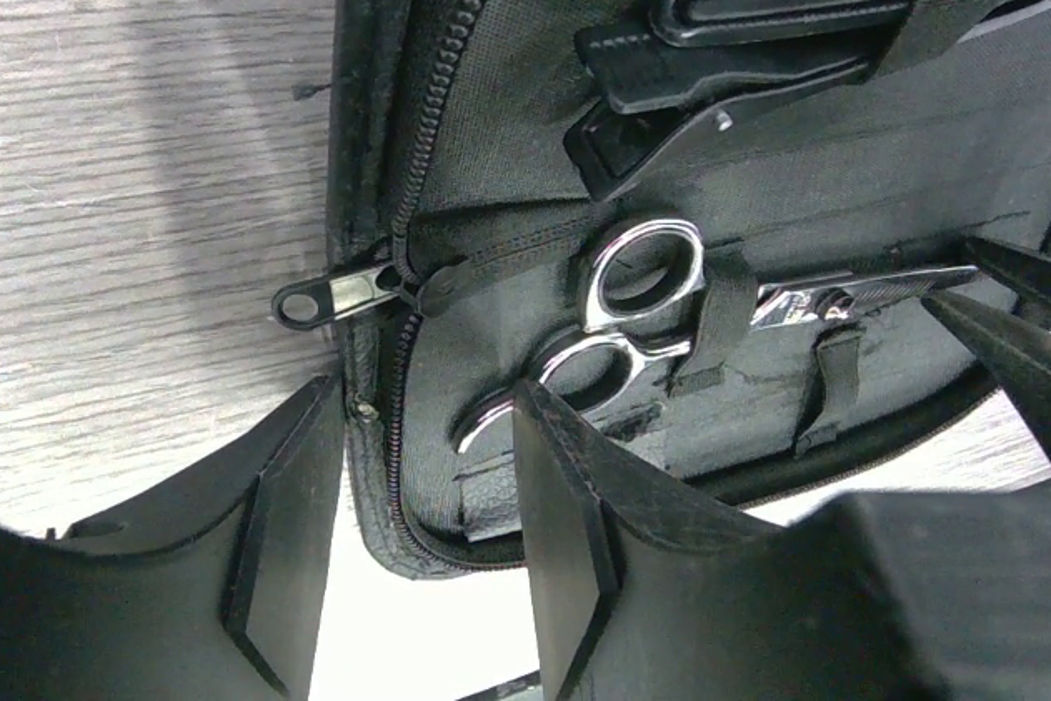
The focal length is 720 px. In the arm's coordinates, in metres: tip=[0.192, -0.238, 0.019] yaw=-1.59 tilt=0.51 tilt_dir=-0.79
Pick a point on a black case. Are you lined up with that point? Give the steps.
Black case: at (970, 144)
Spot straight below the gripper: (421, 390)
Gap right in the picture ≈ 0.138 m
Gap up in the picture ≈ 0.040 m
Picture right, in the arm's axes = (cos(yaw), sin(yaw)) = (cos(-1.59), sin(-1.59)) = (-0.019, -1.000)
Picture up, in the arm's axes = (-sin(yaw), cos(yaw)) = (1.000, -0.019)
Move = gap right × picture right + gap up × picture up = 0.138 × (-0.019, -1.000) + 0.040 × (1.000, -0.019) = (0.037, -0.139) m
New position = tip + move = (0.192, -0.238) + (0.037, -0.139) = (0.229, -0.377) m
Length of the move = √(0.037² + (-0.139)²) = 0.144 m
Lined up (within 0.02 m)? 0.144 ≥ 0.02, so no
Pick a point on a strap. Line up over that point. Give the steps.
Strap: at (836, 347)
Spot straight below the gripper: (421, 390)
Gap right in the picture ≈ 0.117 m
Gap up in the picture ≈ -0.015 m (as if seen from straight overhead; perspective puts the point's pixel above the landing spot)
Picture right, in the arm's axes = (cos(yaw), sin(yaw)) = (cos(-1.59), sin(-1.59)) = (-0.019, -1.000)
Picture up, in the arm's axes = (-sin(yaw), cos(yaw)) = (1.000, -0.019)
Move = gap right × picture right + gap up × picture up = 0.117 × (-0.019, -1.000) + (-0.015) × (1.000, -0.019) = (-0.017, -0.117) m
New position = tip + move = (0.192, -0.238) + (-0.017, -0.117) = (0.175, -0.355) m
Length of the move = √((-0.017)² + (-0.117)²) = 0.118 m
Lined up before moving (within 0.02 m)? 0.118 ≥ 0.02, so no
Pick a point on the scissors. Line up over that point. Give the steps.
Scissors: at (828, 297)
Spot straight below the gripper: (421, 390)
Gap right in the picture ≈ 0.108 m
Gap up in the picture ≈ 0.003 m
Picture right, in the arm's axes = (cos(yaw), sin(yaw)) = (cos(-1.59), sin(-1.59)) = (-0.019, -1.000)
Picture up, in the arm's axes = (-sin(yaw), cos(yaw)) = (1.000, -0.019)
Move = gap right × picture right + gap up × picture up = 0.108 × (-0.019, -1.000) + 0.003 × (1.000, -0.019) = (0.001, -0.108) m
New position = tip + move = (0.192, -0.238) + (0.001, -0.108) = (0.193, -0.346) m
Length of the move = √(0.001² + (-0.108)²) = 0.108 m
Lined up before moving (within 0.02 m)? 0.108 ≥ 0.02, so no
